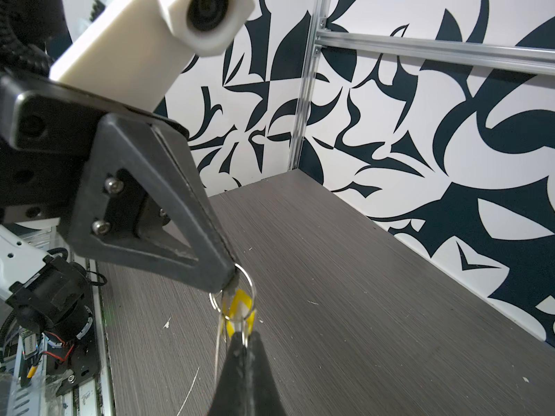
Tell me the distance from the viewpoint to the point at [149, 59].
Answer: 10.6 cm
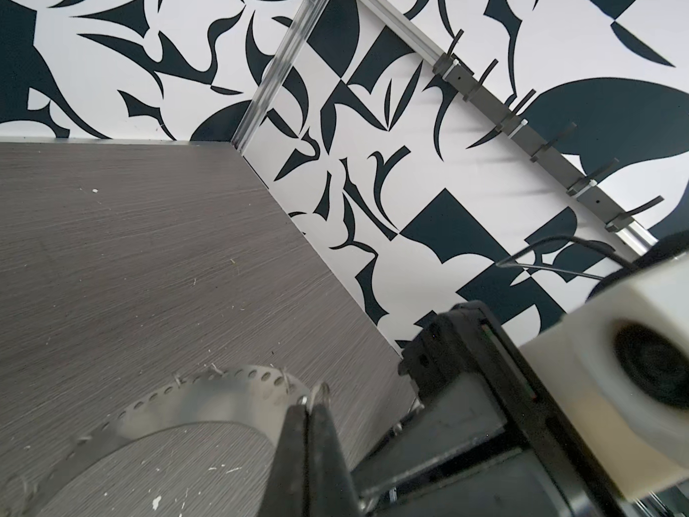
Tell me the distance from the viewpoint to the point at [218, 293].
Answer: 53.9 cm
